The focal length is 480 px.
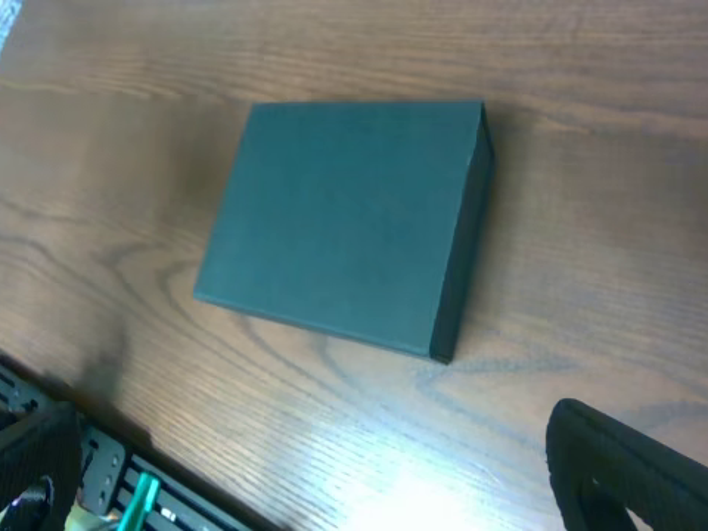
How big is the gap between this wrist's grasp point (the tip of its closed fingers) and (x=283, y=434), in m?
0.350

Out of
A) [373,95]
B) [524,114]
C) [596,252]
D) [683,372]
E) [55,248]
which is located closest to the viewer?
[683,372]

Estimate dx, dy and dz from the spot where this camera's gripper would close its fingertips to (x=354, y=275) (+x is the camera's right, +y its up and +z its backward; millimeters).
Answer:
(9, 28, -249)

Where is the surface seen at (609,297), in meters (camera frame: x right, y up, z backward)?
(0.181, -0.023, -0.359)

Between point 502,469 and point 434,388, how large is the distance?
73mm

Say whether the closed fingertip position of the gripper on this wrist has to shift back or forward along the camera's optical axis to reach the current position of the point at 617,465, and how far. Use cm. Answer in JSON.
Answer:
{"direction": "back", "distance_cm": 1.7}

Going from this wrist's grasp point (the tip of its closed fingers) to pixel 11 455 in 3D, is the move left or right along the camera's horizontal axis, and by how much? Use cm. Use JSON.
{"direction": "left", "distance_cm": 4.5}

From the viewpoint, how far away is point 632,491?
74mm

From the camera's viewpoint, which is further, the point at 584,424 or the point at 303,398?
the point at 303,398

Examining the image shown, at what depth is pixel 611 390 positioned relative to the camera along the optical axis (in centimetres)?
34.5

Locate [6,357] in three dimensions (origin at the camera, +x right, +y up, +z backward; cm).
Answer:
(-45.7, -12.2, -58.4)

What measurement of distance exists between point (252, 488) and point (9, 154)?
653mm

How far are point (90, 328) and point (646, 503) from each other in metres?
0.589

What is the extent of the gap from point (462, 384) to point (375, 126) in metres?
0.209

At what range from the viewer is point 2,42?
0.812 m

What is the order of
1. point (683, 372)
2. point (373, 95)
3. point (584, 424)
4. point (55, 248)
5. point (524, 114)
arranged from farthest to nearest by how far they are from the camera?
point (55, 248) > point (373, 95) > point (524, 114) > point (683, 372) > point (584, 424)

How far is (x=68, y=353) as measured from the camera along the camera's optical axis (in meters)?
0.544

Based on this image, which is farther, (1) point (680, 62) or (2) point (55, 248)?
(2) point (55, 248)

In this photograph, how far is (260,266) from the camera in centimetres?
37.4

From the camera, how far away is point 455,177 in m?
0.335

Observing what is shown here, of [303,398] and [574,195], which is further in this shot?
[303,398]

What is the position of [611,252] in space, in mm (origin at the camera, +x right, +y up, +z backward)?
(186, 9, -366)

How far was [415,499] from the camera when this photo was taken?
370 mm

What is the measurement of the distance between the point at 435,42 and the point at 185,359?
0.401 metres

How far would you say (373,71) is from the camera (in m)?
0.484

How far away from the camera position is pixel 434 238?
0.329 m

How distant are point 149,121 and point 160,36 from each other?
0.136 metres
